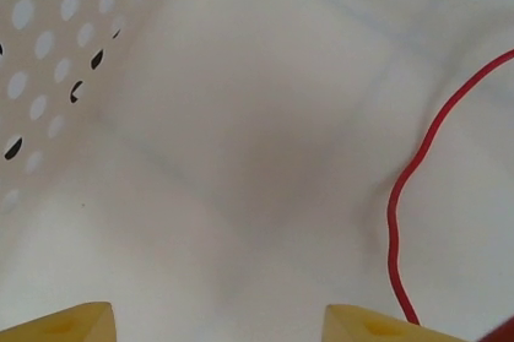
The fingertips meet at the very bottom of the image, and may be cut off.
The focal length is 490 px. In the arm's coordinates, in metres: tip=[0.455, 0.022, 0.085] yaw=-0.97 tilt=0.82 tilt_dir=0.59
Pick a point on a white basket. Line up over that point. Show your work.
White basket: at (198, 185)
Spot straight below the gripper: (215, 330)
Gap right in the picture ≈ -0.007 m
Gap up in the picture ≈ 0.051 m
Picture right, in the arm's axes = (cos(yaw), sin(yaw)) = (cos(-0.97), sin(-0.97)) = (0.565, -0.825)
Picture up, in the arm's axes = (-sin(yaw), cos(yaw)) = (0.825, 0.565)
Move = gap right × picture right + gap up × picture up = -0.007 × (0.565, -0.825) + 0.051 × (0.825, 0.565) = (0.038, 0.035) m
New position = tip + move = (0.455, 0.022) + (0.038, 0.035) = (0.493, 0.057) m
Length of the move = √(0.038² + 0.035²) = 0.052 m
Already lined up (within 0.02 m)? 0.052 ≥ 0.02, so no
